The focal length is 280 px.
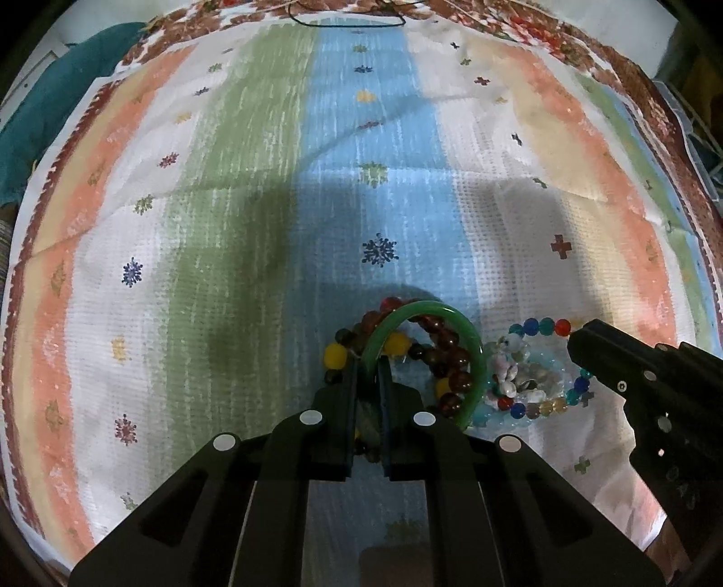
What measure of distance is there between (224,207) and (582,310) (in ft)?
0.901

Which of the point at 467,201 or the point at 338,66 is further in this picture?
the point at 338,66

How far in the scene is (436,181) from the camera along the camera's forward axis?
185 millimetres

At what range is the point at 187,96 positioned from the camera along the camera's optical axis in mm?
211

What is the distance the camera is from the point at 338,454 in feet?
0.221

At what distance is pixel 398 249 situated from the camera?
17.1cm

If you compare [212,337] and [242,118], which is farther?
[242,118]

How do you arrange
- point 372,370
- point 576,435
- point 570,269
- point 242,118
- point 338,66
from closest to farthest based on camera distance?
point 372,370
point 576,435
point 570,269
point 242,118
point 338,66

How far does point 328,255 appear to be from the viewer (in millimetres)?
168

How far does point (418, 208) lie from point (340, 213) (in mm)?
52

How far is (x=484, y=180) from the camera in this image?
18.8cm

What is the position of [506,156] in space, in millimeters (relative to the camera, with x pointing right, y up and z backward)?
(122, 123, -197)

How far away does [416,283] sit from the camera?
0.165m

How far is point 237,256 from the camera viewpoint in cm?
16.4

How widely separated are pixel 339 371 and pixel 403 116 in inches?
8.29

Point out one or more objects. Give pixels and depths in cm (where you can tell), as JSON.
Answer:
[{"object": "multicoloured glass bead bracelet", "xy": [545, 325]}, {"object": "striped woven cloth", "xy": [225, 225], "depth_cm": 16.9}, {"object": "thin dark cord", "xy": [348, 25]}, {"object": "green bangle", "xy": [457, 322]}, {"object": "teal cushion", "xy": [49, 104]}]

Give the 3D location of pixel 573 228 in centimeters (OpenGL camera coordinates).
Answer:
(17.4, 5.9, -18.1)

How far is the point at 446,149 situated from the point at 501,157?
5.1 centimetres
